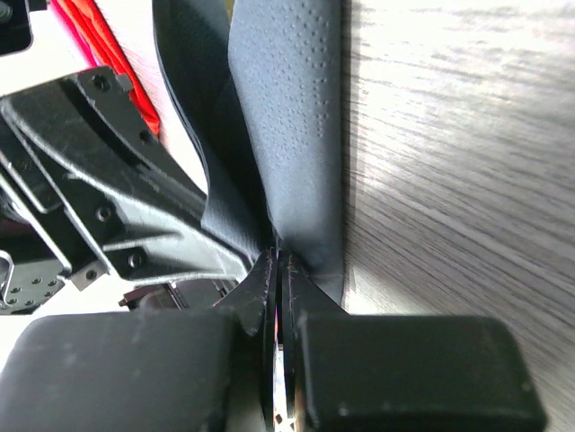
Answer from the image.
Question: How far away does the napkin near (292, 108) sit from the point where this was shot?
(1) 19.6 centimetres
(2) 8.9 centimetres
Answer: 2

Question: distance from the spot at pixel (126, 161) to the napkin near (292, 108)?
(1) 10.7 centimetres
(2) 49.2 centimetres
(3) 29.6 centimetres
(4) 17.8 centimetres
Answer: 1

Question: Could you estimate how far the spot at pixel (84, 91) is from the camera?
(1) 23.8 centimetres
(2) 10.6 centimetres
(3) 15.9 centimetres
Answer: 3

